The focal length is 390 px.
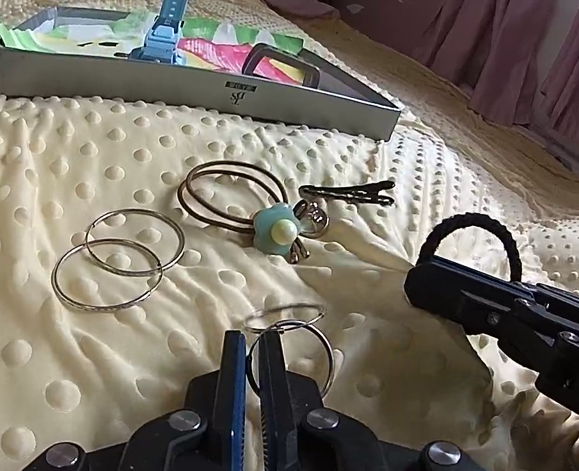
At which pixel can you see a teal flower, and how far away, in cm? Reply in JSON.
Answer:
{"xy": [276, 232], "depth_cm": 17.6}

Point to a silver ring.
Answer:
(325, 352)

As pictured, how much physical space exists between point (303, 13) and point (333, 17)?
0.16 m

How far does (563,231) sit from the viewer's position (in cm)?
39.5

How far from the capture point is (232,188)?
0.21 metres

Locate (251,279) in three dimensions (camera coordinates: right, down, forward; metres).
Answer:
(-0.016, 0.018, 0.164)

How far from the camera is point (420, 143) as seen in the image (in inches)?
15.97

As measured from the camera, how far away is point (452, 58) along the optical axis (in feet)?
3.56

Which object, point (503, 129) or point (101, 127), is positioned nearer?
point (101, 127)

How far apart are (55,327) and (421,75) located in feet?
4.14

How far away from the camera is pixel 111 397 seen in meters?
0.10

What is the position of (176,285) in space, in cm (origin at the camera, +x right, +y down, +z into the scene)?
(-4.4, 1.9, 14.8)

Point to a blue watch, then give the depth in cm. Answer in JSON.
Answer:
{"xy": [167, 27], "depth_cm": 25.0}

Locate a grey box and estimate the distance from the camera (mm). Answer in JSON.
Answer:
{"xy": [192, 94], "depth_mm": 265}

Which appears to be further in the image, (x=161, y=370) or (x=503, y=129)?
(x=503, y=129)

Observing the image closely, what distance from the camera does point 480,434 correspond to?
128mm

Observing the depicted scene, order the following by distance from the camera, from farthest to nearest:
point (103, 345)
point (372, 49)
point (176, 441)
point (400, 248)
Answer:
point (372, 49) > point (400, 248) > point (103, 345) > point (176, 441)

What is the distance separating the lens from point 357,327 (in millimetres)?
155

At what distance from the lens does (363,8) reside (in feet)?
5.21

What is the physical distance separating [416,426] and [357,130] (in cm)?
26.8
